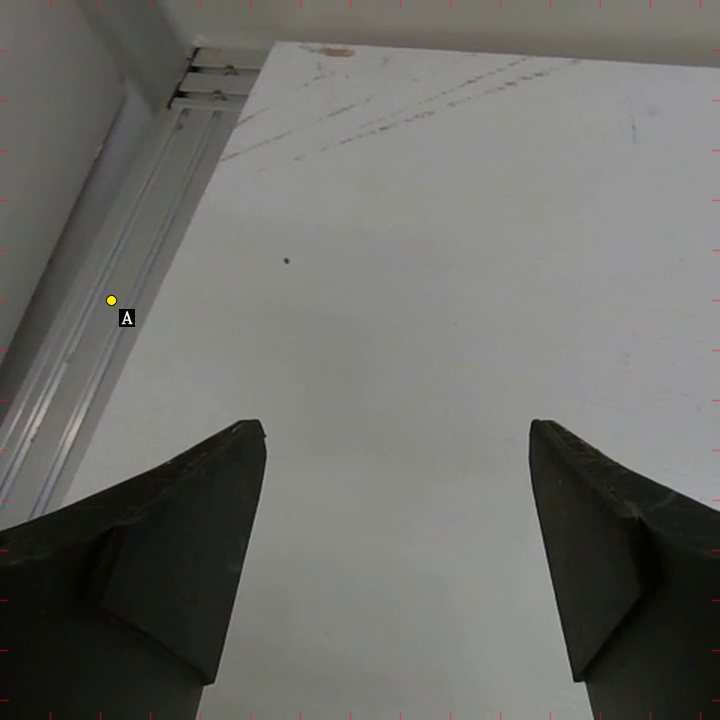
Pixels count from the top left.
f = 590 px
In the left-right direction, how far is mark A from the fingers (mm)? The side-to-side move that centers the gripper on mark A is 210 mm left.
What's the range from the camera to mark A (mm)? The distance from the camera to mark A is 416 mm.
